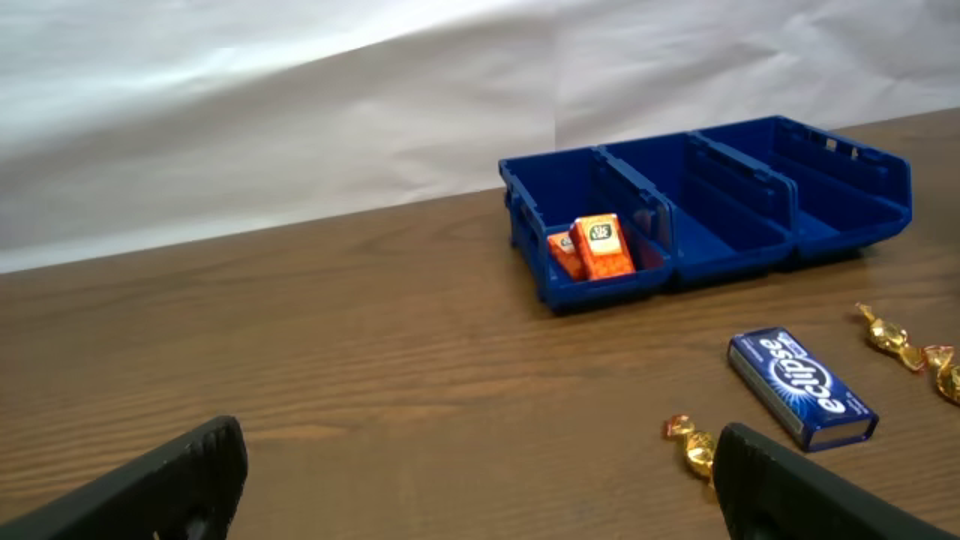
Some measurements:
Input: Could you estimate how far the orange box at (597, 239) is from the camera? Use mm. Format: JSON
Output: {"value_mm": 394}
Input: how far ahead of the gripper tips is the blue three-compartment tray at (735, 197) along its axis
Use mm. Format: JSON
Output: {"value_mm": 355}
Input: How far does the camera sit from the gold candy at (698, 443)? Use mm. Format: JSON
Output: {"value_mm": 268}
